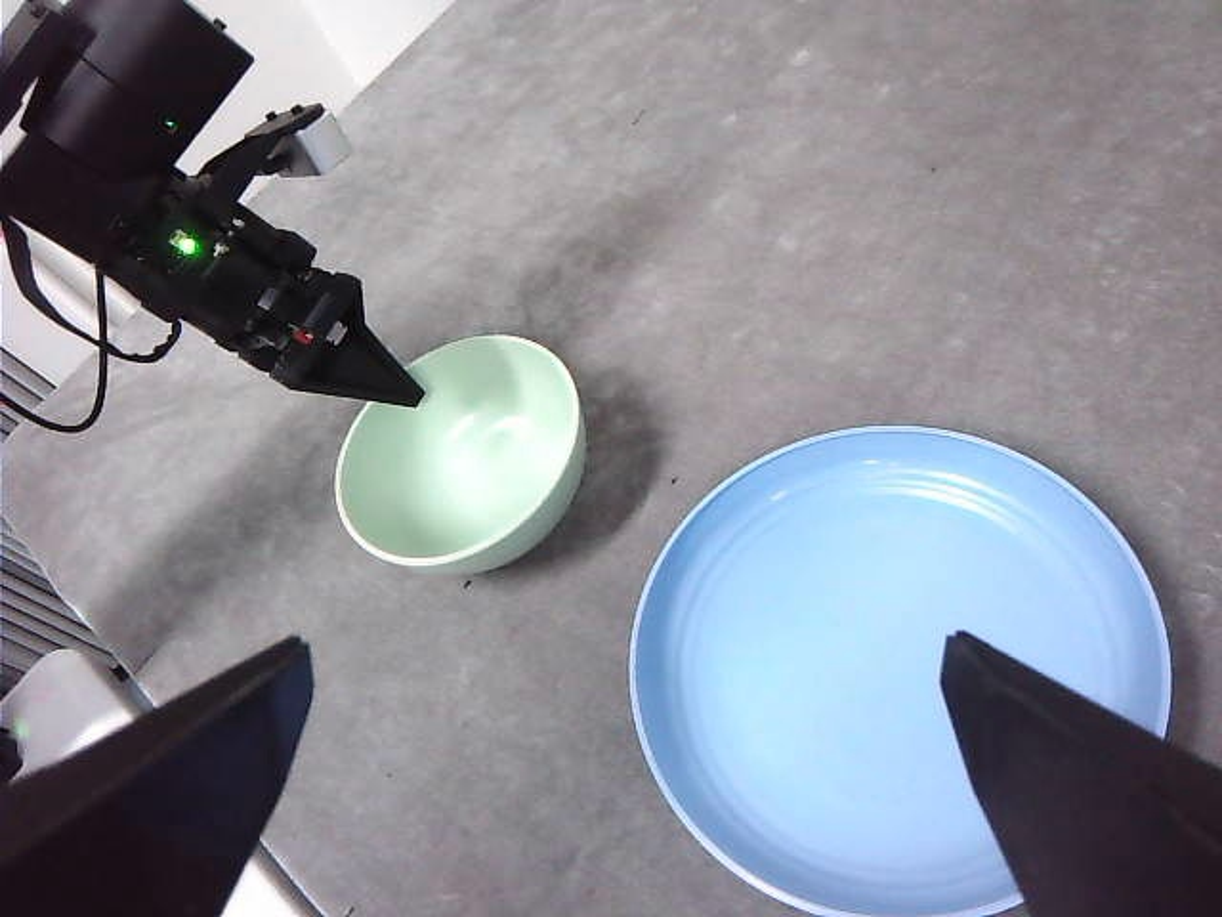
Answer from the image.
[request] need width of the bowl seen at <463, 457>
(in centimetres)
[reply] About 13.4 cm
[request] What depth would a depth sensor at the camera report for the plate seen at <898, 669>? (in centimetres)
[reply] About 34.7 cm
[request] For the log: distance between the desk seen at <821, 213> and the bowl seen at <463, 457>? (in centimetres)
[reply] About 25.7 cm
